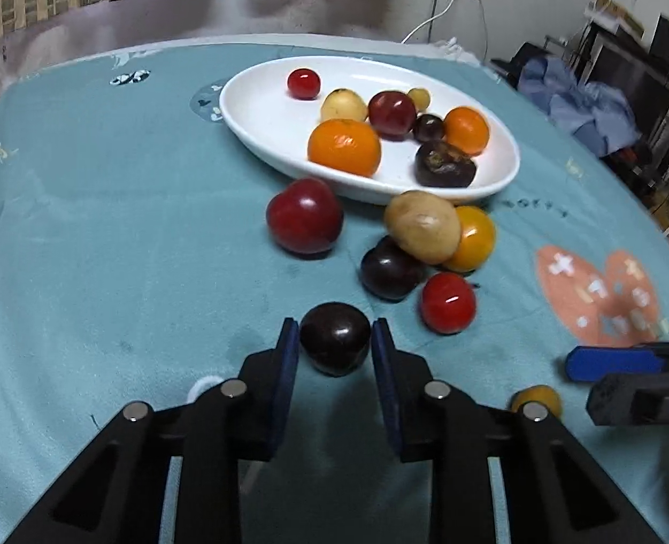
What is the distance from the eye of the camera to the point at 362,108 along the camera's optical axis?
237mm

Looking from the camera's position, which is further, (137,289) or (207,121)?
(207,121)

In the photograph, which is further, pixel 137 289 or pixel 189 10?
pixel 189 10

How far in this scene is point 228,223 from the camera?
0.598 ft

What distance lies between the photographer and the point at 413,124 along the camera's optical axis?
247 millimetres

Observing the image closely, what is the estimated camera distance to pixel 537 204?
24.3 centimetres

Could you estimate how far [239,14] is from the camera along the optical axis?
0.73 metres

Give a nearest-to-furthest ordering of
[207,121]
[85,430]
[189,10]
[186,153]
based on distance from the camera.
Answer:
1. [85,430]
2. [186,153]
3. [207,121]
4. [189,10]

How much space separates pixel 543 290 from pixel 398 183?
0.12 meters

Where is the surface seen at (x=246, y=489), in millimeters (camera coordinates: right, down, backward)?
(-33, 85, -104)

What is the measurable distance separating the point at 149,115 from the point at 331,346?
0.27 m

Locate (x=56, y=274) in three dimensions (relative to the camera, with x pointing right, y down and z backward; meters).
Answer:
(-0.156, 0.005, -0.137)

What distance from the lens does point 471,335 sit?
6.29 inches

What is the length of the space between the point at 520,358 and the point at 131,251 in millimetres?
219

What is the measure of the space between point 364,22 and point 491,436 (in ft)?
3.79

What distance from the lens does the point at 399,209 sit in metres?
0.15

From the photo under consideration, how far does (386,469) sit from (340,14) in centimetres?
112.7

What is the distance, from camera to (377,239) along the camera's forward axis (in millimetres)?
193

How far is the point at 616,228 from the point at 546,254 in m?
0.13

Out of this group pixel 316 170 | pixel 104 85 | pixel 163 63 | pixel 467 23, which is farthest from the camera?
pixel 467 23

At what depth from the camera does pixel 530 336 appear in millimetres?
161

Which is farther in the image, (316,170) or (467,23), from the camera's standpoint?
(467,23)

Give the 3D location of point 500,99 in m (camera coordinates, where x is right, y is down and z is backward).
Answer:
(0.236, -0.238, -0.374)
